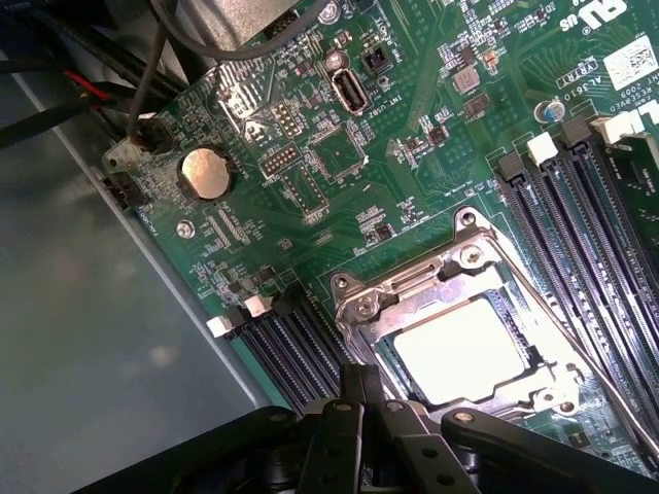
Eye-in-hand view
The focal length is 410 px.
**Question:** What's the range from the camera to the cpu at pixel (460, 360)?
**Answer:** Maybe 16.4 cm.

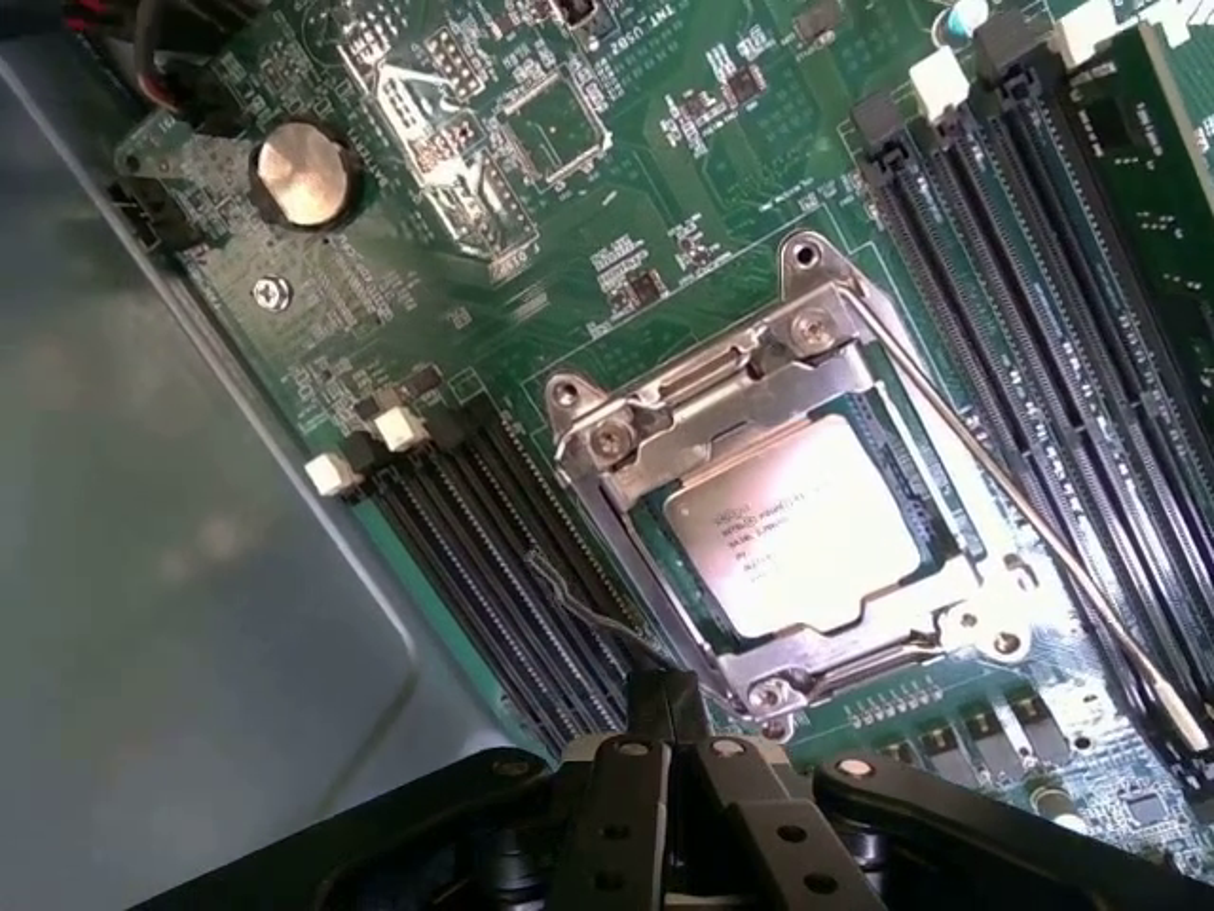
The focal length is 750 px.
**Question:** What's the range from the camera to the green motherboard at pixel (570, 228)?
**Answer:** Maybe 15.0 cm.

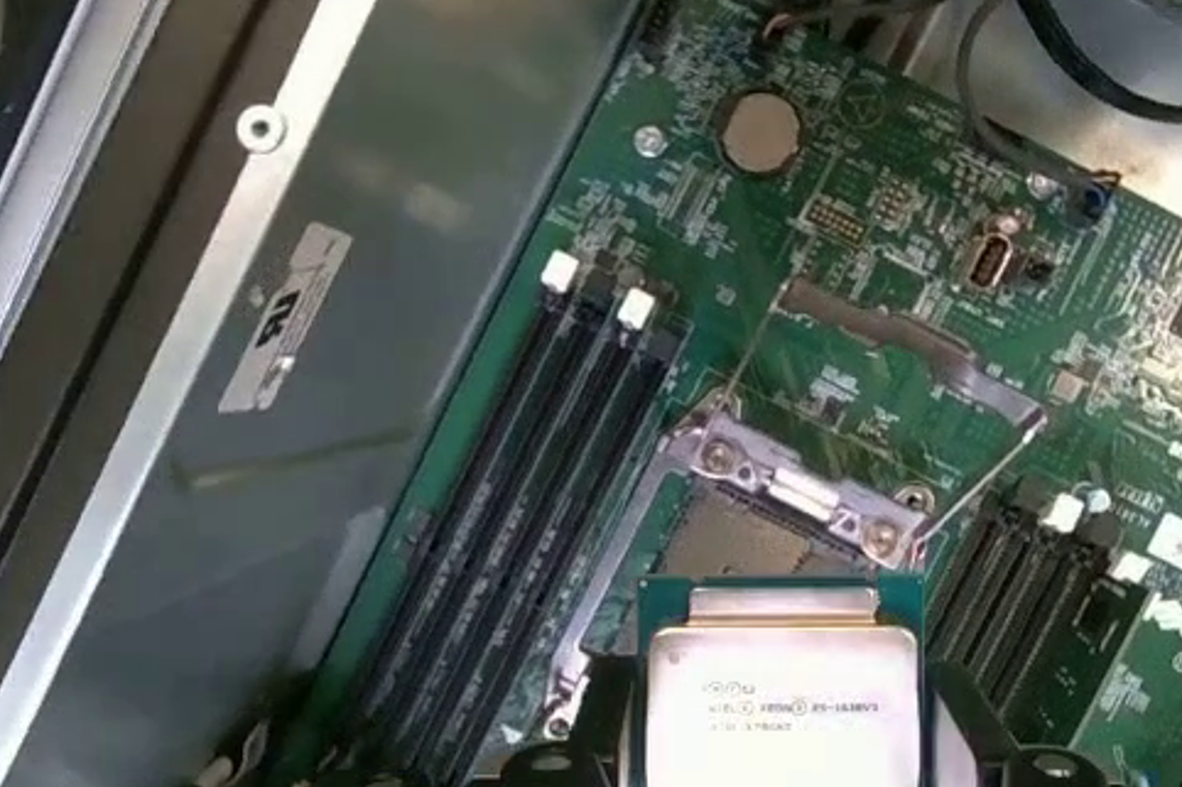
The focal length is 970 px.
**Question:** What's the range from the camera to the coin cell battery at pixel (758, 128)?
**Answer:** Maybe 24.3 cm.

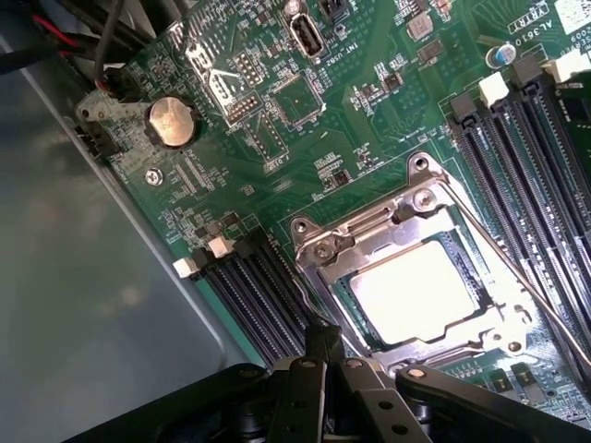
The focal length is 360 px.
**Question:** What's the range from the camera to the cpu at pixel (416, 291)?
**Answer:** Maybe 15.3 cm.

